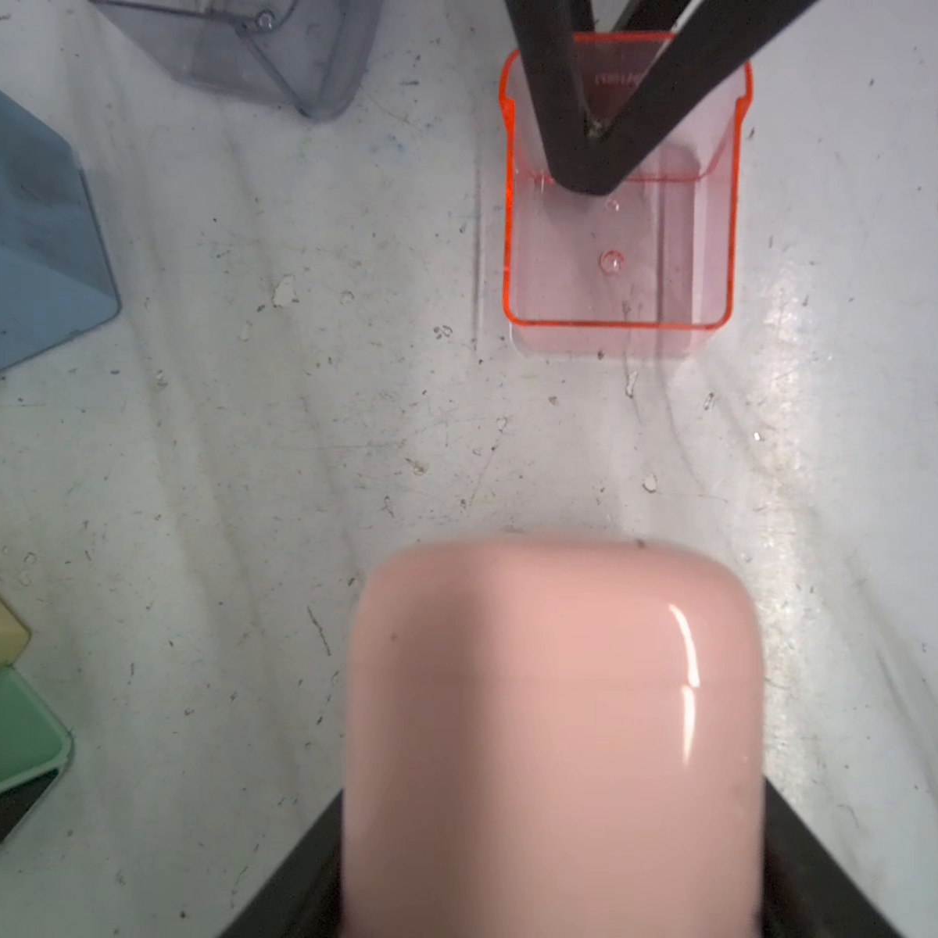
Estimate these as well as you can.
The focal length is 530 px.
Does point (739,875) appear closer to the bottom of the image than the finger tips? Yes.
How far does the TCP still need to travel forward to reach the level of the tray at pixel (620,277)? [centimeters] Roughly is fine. 9 centimeters.
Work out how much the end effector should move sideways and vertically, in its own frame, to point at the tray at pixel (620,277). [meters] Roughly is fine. 0.02 meters to the right; 0.07 meters up.
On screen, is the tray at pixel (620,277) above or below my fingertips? Above.
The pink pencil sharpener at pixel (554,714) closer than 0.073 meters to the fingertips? Yes.
